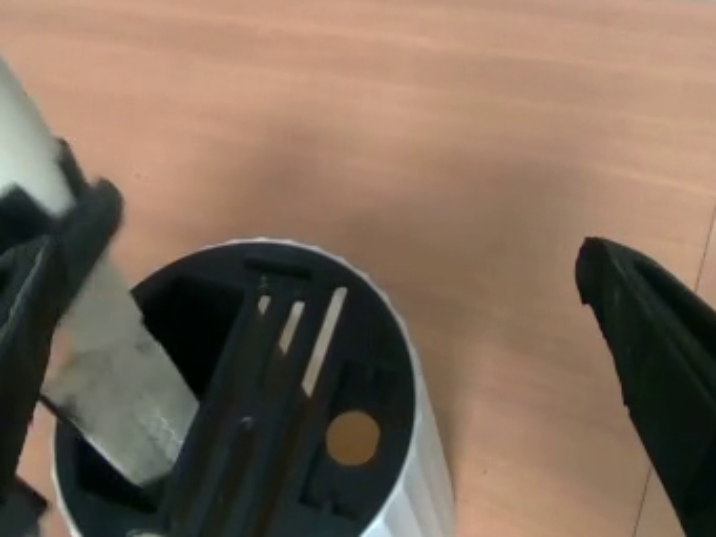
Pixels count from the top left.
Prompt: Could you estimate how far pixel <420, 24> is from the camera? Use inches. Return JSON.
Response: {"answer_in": 25.8}

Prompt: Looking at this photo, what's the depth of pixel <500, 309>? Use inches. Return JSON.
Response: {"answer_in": 18.8}

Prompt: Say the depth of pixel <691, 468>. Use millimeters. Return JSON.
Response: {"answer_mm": 96}

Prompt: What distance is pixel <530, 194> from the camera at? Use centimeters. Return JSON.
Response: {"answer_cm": 52.6}

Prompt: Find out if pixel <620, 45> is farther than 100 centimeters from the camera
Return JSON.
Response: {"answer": false}

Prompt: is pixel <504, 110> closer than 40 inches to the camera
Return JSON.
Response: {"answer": true}

